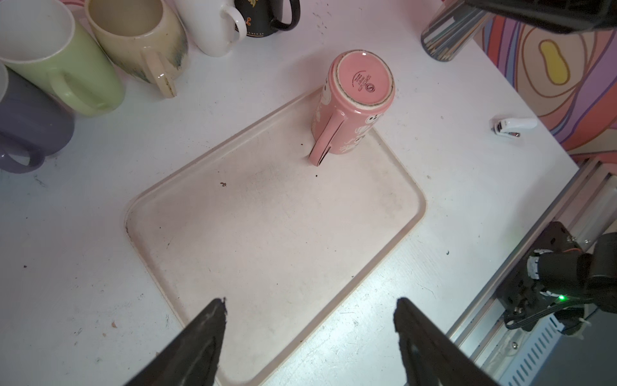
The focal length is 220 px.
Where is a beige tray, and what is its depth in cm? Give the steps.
Pixel: (266, 231)
Opposite edges: (171, 307), (398, 162)
Size in the image = sqrt((398 - 171)**2 + (307 - 162)**2) = 269 px
Real size ~ 38.7 cm
Distance from the camera = focal length * real size / size in the image = 220 * 38.7 / 269 = 31.7 cm
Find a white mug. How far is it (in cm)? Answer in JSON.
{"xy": [209, 18], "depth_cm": 28.9}
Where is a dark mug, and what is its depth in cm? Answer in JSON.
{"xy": [262, 12], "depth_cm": 34.6}
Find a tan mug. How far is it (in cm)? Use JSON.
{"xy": [148, 38], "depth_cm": 25.6}
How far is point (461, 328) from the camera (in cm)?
33.1
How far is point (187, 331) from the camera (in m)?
0.07
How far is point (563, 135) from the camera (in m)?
0.49
